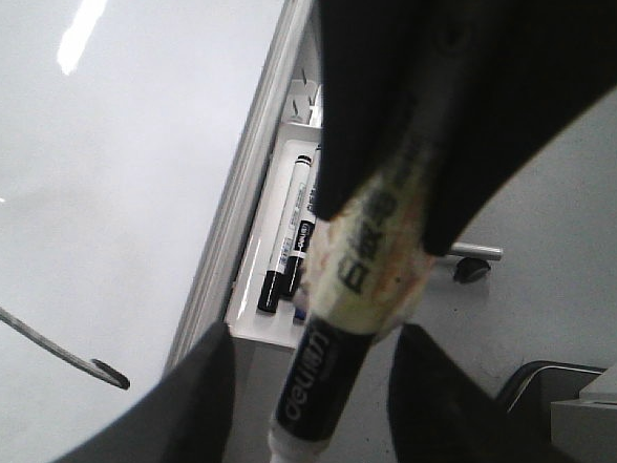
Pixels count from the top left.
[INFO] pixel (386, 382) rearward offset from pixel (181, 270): 77.8 cm.
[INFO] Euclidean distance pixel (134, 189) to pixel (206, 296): 6.2 cm.
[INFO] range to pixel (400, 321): 11.3 cm.
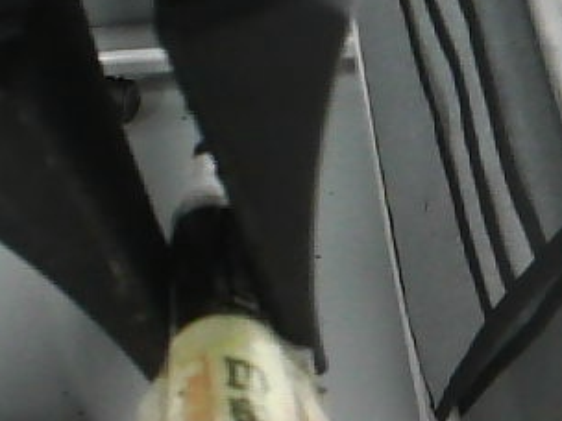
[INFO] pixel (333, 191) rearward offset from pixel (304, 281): 107.2 cm.
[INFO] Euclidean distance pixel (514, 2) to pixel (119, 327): 32.2 cm.
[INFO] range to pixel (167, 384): 12.0 cm.
